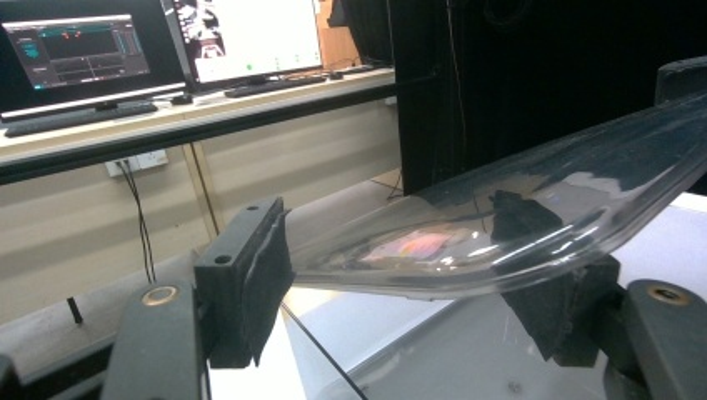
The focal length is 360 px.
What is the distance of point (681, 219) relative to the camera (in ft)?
1.26

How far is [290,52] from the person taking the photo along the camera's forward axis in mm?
1652

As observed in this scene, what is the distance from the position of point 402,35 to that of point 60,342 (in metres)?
1.65

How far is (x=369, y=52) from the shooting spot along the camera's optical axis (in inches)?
74.38

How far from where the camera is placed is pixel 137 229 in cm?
120.1

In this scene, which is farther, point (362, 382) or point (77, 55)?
point (77, 55)

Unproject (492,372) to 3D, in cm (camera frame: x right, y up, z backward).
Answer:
(9.3, -11.6, -24.2)

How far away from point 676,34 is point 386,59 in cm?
119.4

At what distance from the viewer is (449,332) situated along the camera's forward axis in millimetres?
278

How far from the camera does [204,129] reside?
3.015 ft

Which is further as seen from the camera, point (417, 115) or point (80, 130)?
point (417, 115)

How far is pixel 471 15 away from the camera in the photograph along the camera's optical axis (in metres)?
1.21

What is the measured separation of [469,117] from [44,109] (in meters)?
1.53

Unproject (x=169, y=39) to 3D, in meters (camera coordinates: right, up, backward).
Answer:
(-0.719, 0.628, -1.397)

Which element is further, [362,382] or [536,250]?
[362,382]

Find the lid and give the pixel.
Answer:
(499, 217)

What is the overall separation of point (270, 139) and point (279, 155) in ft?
0.26

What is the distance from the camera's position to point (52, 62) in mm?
1238
